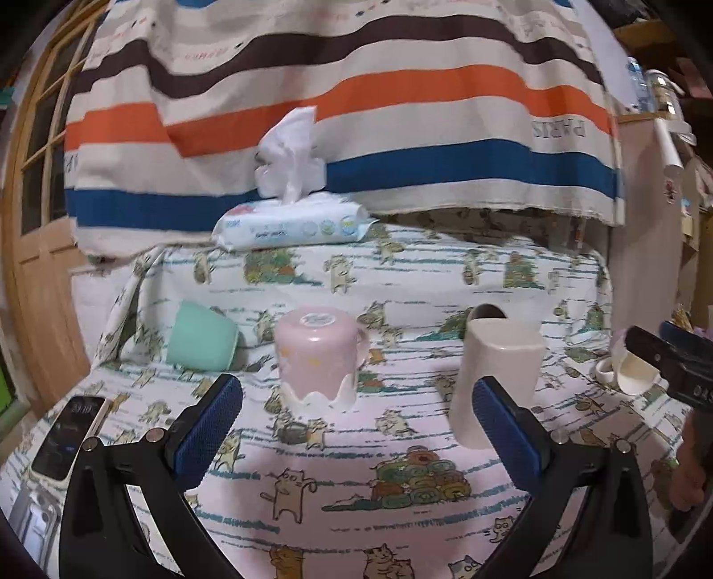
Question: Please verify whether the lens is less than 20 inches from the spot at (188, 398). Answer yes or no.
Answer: yes

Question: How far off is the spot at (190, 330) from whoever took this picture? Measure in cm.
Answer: about 29.8 centimeters

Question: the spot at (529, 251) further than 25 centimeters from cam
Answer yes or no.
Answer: yes

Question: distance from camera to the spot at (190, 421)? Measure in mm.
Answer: about 71 millimeters

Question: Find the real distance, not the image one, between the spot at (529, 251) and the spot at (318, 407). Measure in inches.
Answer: about 16.5 inches

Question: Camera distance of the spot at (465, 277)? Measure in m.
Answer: about 0.387 meters

